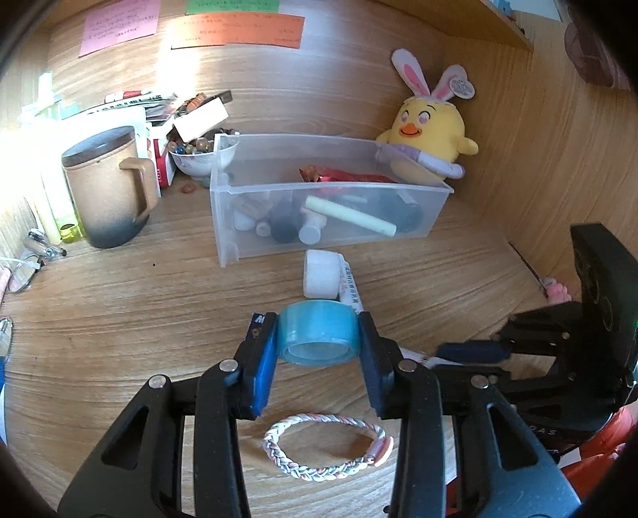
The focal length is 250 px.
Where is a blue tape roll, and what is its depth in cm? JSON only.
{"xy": [318, 333], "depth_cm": 9.4}
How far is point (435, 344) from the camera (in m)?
0.180
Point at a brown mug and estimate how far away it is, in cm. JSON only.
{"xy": [129, 195], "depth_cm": 18.3}
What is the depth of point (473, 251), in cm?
29.6
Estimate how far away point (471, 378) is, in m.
0.065
